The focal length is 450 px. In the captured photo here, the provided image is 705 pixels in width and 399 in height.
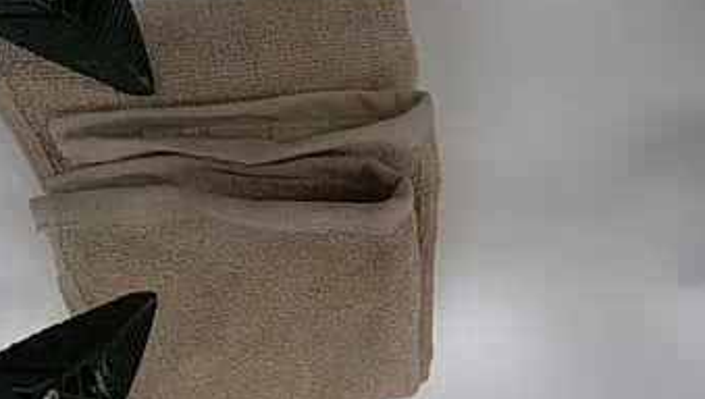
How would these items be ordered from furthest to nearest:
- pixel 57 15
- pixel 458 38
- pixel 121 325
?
pixel 458 38 → pixel 121 325 → pixel 57 15

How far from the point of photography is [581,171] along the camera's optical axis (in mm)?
275

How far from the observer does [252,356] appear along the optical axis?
0.243 meters

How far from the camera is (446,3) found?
0.717 feet

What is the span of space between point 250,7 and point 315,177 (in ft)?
0.268

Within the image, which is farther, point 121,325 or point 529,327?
point 529,327

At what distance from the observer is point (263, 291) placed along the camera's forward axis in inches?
9.03

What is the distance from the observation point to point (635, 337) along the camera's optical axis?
343 millimetres

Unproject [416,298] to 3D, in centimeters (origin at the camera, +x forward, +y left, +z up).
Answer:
(24.9, -3.5, -5.4)

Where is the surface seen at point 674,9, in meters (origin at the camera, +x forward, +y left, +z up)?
(0.247, -0.171, 0.102)

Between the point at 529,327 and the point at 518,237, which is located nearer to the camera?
the point at 518,237

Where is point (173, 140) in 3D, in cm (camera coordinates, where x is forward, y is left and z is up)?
(20.3, 8.3, 2.7)

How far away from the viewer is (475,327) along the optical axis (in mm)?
305

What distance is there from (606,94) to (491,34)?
0.265 ft

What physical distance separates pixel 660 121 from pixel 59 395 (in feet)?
1.047

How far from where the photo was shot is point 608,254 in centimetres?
30.5

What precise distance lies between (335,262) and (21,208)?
0.513 ft

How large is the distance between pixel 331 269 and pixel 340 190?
0.041 meters

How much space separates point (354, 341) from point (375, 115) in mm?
124

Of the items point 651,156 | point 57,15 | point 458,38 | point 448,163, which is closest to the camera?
point 57,15

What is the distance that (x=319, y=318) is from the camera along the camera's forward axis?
241 millimetres

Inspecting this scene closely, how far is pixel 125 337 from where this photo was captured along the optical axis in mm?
150

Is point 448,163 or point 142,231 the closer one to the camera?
point 142,231
